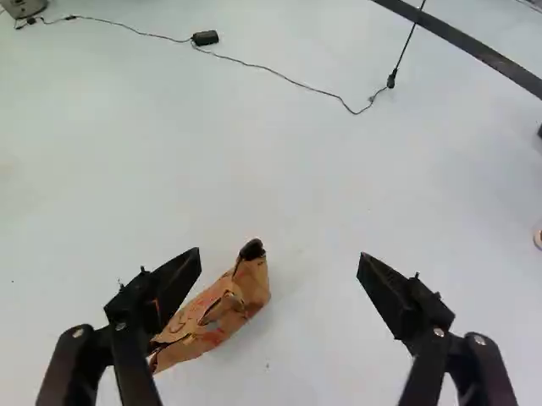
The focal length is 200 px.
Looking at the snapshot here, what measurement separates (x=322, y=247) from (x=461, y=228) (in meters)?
0.680

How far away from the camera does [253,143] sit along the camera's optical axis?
1.142m

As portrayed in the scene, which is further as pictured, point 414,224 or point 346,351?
point 414,224

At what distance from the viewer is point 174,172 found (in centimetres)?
105.6

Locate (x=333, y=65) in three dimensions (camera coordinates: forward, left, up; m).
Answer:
(1.470, -0.400, 1.066)

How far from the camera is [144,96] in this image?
130.9cm

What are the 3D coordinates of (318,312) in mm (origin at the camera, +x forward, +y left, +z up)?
(783, -156, -398)

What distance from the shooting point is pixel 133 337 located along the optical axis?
0.097 meters

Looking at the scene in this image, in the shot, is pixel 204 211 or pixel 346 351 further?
pixel 204 211

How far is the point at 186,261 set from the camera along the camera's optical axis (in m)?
0.164

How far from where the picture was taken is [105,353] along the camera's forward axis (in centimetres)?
10.7

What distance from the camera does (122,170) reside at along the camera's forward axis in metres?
1.057

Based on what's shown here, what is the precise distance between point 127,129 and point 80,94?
0.553 meters

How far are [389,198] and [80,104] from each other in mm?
1963

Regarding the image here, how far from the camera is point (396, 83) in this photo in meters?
1.396

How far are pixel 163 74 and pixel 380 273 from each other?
1.849m

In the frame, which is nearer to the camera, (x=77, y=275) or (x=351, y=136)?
(x=77, y=275)
